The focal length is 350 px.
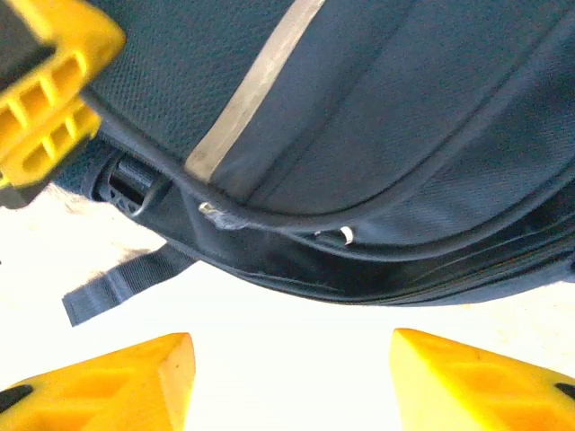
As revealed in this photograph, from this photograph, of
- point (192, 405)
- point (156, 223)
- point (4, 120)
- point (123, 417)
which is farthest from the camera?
point (192, 405)

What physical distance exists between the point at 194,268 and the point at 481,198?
0.180 meters

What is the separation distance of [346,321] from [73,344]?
20.4 centimetres

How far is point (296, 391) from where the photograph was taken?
22.1 cm

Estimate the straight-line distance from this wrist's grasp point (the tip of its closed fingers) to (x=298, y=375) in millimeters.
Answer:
143

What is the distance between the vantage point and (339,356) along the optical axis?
0.214 m

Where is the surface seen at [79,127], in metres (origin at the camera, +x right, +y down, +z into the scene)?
(-0.076, -0.032, 0.127)

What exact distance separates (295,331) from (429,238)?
0.419ft

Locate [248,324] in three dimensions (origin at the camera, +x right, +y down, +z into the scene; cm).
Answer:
(-2.6, 7.0, 22.7)

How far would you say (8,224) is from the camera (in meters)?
0.270

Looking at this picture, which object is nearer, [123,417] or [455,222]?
[123,417]

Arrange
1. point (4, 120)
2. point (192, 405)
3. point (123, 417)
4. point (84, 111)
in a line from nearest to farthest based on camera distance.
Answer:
point (123, 417)
point (4, 120)
point (84, 111)
point (192, 405)

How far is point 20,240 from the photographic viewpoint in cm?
26.8

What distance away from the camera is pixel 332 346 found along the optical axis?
21.5 cm

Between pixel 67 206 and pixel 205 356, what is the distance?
149mm

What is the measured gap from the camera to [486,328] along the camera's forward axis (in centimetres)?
19.5

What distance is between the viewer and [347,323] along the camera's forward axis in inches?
8.37

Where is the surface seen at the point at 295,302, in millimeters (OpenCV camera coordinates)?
(4, 54, 219)

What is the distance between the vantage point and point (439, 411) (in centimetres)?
6.5

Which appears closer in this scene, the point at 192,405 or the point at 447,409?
the point at 447,409

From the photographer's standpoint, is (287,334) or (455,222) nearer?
(455,222)

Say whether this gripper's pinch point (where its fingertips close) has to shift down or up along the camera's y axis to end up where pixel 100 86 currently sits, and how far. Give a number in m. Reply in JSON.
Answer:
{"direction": "up", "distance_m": 0.077}

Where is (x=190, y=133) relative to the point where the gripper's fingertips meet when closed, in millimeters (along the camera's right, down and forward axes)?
(-31, -60, 13)

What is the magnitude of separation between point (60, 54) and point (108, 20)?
0.021 metres

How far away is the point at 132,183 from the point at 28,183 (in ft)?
0.243

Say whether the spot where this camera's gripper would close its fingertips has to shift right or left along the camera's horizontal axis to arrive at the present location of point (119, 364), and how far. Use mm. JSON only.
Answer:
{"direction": "left", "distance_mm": 37}

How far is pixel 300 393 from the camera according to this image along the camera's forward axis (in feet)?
0.723
